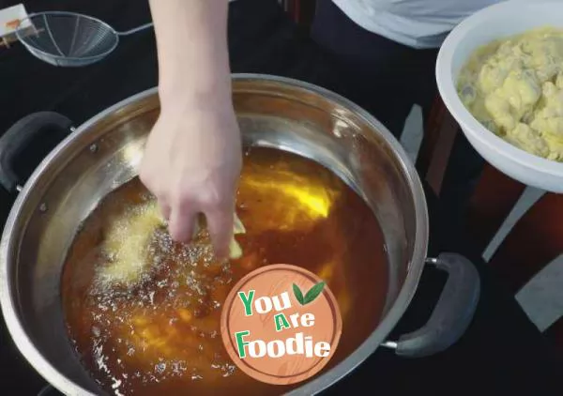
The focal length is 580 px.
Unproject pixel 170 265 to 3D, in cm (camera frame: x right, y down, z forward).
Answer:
(-10, 6, 53)

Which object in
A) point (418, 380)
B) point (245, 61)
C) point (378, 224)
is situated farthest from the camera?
point (245, 61)

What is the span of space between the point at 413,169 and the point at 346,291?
0.41ft

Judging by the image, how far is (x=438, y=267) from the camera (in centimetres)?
47

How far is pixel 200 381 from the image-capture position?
466 mm

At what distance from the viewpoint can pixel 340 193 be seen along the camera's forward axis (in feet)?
1.94

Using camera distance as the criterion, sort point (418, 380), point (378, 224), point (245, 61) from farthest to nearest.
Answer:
point (245, 61)
point (378, 224)
point (418, 380)

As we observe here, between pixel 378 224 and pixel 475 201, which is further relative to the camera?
pixel 475 201

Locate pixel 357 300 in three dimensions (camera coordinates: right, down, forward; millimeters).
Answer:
(68, 91, 510)

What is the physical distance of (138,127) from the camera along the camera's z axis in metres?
0.61

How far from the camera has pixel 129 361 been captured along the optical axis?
480mm

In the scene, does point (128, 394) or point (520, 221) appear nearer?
point (128, 394)

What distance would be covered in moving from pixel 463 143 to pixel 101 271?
421mm

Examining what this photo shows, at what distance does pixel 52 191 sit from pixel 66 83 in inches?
6.3

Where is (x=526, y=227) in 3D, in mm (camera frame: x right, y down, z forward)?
(258, 31, 604)

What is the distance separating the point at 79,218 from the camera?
580 mm

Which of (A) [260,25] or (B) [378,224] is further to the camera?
(A) [260,25]

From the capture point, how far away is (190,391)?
462 mm

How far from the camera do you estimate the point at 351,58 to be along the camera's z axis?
71 cm

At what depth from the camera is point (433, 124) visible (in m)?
0.70

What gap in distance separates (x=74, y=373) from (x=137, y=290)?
0.09 metres

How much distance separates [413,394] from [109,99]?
1.46ft

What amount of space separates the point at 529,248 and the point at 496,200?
7 cm
